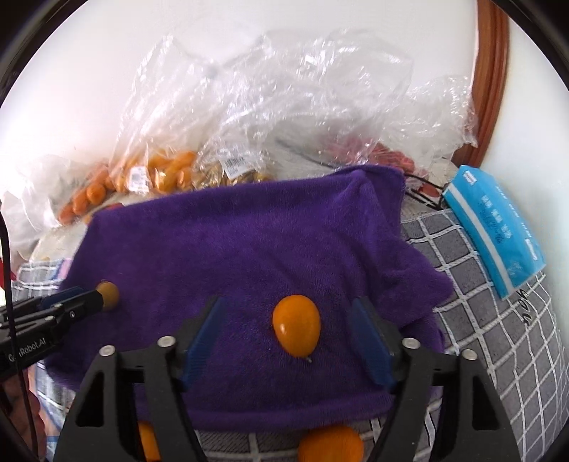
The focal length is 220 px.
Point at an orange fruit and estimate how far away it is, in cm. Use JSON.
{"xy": [295, 315], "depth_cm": 13.4}
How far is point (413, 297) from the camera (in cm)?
13.0
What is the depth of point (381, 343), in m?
0.069
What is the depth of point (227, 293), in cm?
17.2
